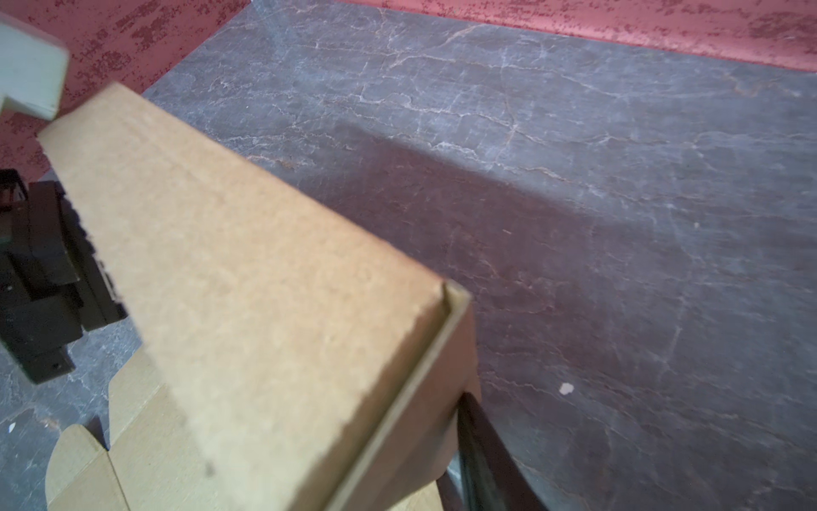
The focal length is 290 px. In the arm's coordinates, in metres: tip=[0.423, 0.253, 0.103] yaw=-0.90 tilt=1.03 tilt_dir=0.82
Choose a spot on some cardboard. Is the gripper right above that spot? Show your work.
Cardboard: at (307, 339)
Going straight down, the gripper lands at: (400, 411)
Gap right in the picture ≈ -0.006 m
Gap up in the picture ≈ 0.010 m
Picture right, in the arm's axes = (cos(yaw), sin(yaw)) = (cos(-0.90), sin(-0.90)) = (0.622, -0.783)
Picture up, in the arm's axes = (-sin(yaw), cos(yaw)) = (0.783, 0.622)
Move = gap right × picture right + gap up × picture up = -0.006 × (0.622, -0.783) + 0.010 × (0.783, 0.622) = (0.004, 0.011) m
New position = tip + move = (0.423, 0.253) + (0.004, 0.011) = (0.427, 0.264) m
Length of the move = √(0.004² + 0.011²) = 0.012 m
Lined up (within 0.02 m)? 0.012 < 0.02, so yes
